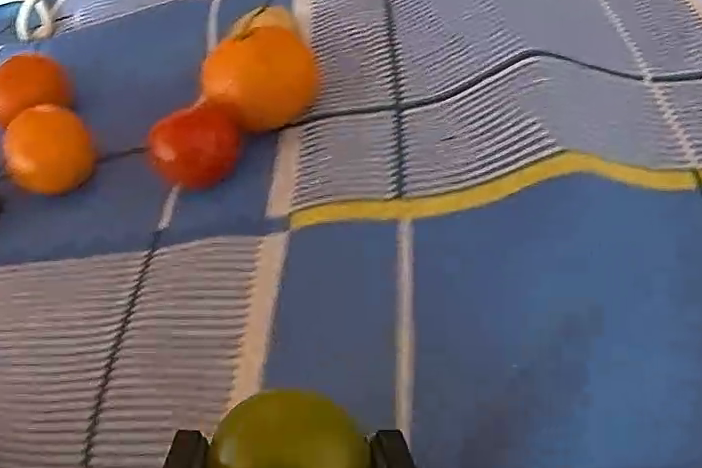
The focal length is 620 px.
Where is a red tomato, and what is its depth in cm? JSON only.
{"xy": [191, 146], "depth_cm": 19.1}
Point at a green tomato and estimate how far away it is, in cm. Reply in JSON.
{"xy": [291, 467], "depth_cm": 10.5}
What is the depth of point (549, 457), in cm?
11.6
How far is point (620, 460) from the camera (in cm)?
11.0
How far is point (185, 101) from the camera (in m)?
0.239
